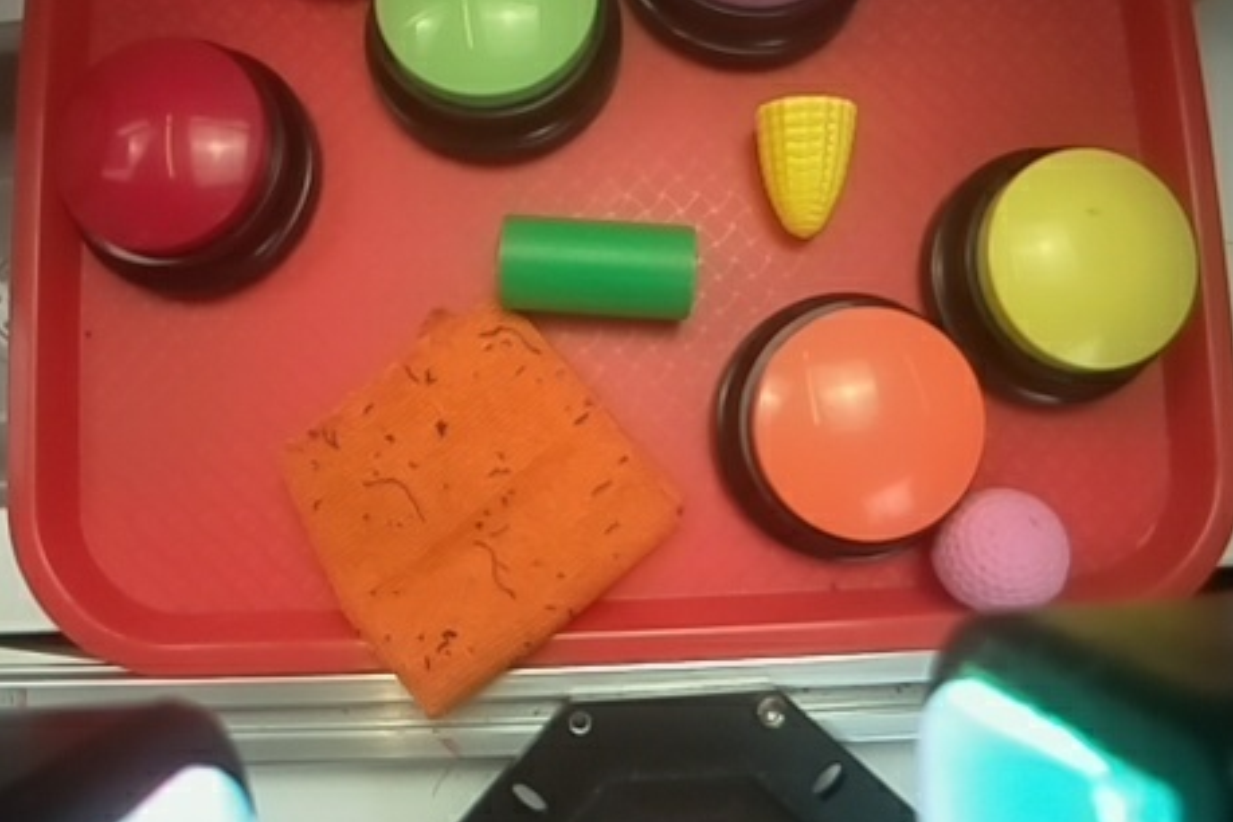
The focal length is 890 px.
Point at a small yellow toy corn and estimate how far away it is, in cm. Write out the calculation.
Position in the image: (809, 162)
Opposite edges: (805, 95), (805, 240)
Size in pixels = 240 - 95 = 145 px
Actual size ≈ 4.6 cm
Depth = focal length * actual size / size in pixels = 890 * 4.6 / 145 = 28.2 cm
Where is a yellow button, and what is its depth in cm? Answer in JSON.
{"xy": [1083, 259], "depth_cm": 26.2}
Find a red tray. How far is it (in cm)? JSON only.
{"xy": [189, 535], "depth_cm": 29.8}
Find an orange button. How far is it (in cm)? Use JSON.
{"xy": [863, 420], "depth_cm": 26.2}
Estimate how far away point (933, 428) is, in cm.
26.3
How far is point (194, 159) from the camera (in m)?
0.275
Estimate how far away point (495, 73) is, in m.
0.274
